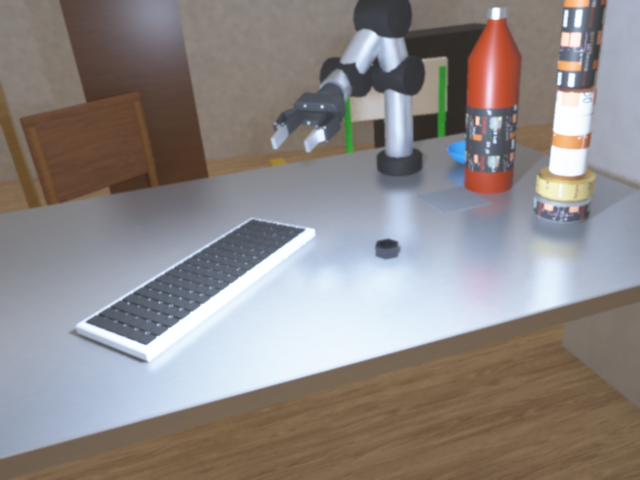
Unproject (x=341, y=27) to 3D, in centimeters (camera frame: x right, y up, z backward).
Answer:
(15.1, 149.0, -381.2)

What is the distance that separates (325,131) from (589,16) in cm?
41.7

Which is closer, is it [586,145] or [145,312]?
[145,312]

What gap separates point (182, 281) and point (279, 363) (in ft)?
0.741

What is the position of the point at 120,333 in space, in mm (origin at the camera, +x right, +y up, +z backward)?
(-238, -112, -650)

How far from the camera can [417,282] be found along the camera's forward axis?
732mm

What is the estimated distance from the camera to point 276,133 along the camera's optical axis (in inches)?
36.82

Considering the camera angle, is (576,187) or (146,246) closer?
(576,187)

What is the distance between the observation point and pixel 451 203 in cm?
96.0

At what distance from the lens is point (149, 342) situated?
630 mm

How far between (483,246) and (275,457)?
961 mm

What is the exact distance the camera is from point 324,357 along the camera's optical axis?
60.3 cm

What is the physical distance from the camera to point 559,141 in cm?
82.4

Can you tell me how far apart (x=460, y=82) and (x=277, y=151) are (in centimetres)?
151.3

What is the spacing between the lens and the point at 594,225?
0.841 m

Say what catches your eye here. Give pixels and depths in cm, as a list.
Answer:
- can (561, 210): 84.3 cm
- nut (386, 249): 79.0 cm

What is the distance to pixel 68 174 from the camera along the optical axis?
6.014 ft
